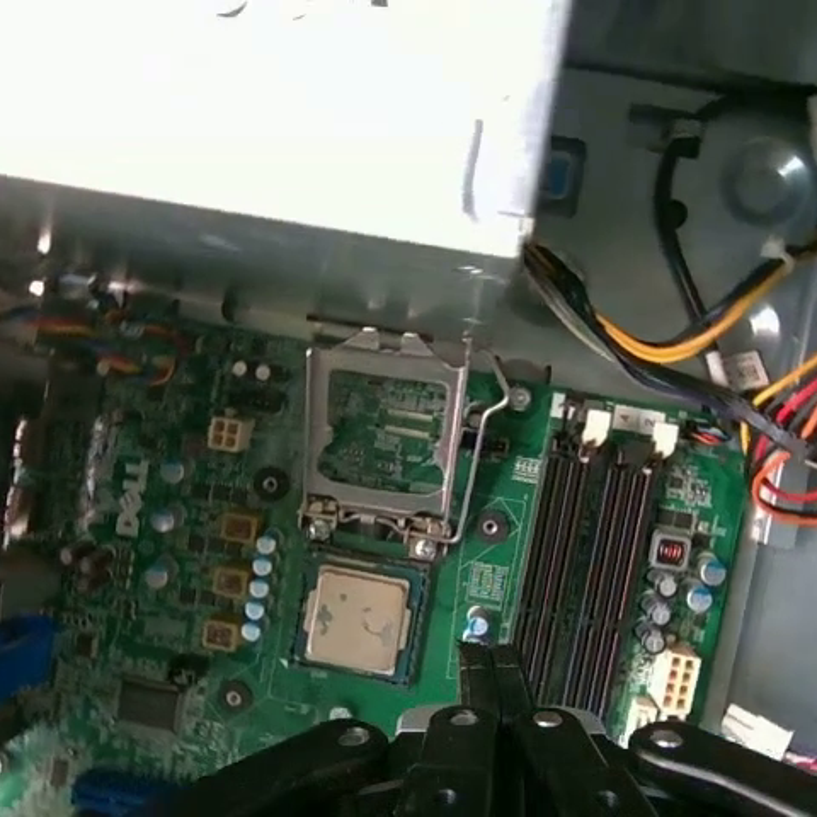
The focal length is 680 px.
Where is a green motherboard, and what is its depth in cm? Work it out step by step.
Pixel: (225, 625)
Opposite edges: (63, 565), (710, 658)
Apparent size = √((710 − 63)² + (658 − 565)²) = 654 px
Real size ≈ 21.5 cm
Depth = focal length × real size / apparent size = 680 × 21.5 / 654 = 22.4 cm
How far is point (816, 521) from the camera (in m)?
0.206
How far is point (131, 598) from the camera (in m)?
0.228
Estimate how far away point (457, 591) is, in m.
0.224
